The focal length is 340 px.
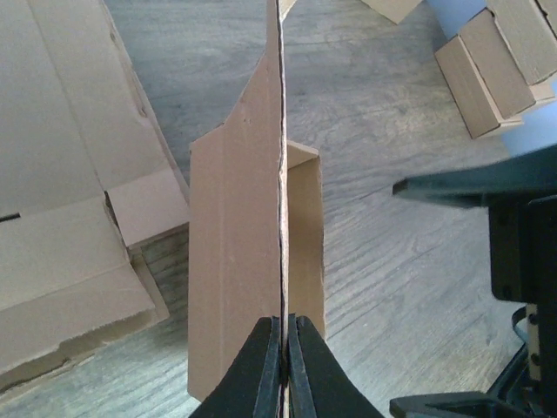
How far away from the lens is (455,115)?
0.614 m

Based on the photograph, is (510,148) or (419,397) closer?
(419,397)

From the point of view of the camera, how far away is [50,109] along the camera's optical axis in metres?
0.286

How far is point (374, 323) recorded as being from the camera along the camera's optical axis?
392mm

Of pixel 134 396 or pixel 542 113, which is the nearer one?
pixel 134 396

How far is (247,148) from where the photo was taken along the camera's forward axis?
0.478ft

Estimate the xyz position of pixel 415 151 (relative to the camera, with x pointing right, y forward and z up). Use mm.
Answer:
(206, 525, 93)

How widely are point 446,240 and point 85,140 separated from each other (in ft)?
1.538

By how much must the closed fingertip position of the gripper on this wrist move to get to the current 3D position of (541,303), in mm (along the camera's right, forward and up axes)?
(127, 70, -10)

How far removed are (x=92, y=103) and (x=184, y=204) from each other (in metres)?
0.124

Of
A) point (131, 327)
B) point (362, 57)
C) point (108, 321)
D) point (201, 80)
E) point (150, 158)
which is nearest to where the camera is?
point (108, 321)

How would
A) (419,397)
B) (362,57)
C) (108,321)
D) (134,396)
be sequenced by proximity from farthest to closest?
(362,57), (134,396), (108,321), (419,397)

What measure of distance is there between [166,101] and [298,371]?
344 millimetres

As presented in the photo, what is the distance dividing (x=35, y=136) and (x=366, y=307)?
0.365 meters

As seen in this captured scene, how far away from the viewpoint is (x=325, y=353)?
2.77 inches

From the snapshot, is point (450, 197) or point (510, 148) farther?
point (510, 148)

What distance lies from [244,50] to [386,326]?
0.378m

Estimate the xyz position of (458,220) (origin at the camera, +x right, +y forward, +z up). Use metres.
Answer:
(0.273, 0.525, -0.014)

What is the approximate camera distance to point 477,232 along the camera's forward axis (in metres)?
0.539

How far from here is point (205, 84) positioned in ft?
1.250

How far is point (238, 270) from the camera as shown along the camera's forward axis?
0.154 metres

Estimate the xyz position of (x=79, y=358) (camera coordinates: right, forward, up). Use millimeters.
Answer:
(-132, 220, -96)

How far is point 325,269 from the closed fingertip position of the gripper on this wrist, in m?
0.297

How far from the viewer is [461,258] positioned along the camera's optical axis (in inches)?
19.75

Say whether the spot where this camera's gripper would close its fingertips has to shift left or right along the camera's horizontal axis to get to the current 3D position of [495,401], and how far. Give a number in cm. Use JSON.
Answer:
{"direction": "right", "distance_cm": 10.1}

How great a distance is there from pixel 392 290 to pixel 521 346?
266mm

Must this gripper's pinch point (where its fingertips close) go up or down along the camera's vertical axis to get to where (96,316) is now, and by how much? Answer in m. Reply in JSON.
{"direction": "down", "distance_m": 0.034}
